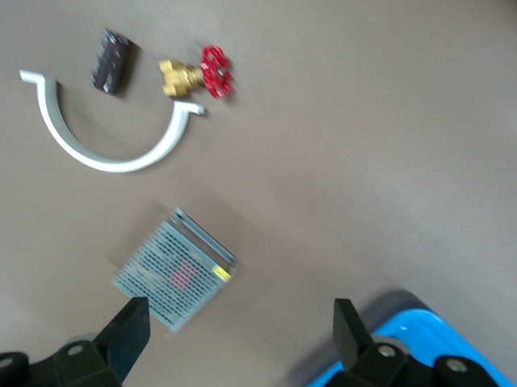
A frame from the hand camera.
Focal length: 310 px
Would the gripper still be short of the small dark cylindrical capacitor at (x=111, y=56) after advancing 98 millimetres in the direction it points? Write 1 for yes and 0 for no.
1
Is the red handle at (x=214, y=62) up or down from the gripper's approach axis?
It's up in the gripper's frame.
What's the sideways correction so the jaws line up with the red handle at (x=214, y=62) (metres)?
From here, 0.036 metres left.
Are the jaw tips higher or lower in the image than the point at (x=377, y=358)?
The jaw tips are higher in the image.
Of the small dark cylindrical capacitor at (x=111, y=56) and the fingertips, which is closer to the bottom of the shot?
The fingertips are nearer the bottom of the shot than the small dark cylindrical capacitor at (x=111, y=56).
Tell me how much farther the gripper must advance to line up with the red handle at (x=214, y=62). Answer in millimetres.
Roughly 163 millimetres ahead of the tips.
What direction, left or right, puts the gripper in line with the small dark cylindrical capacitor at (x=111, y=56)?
Left.
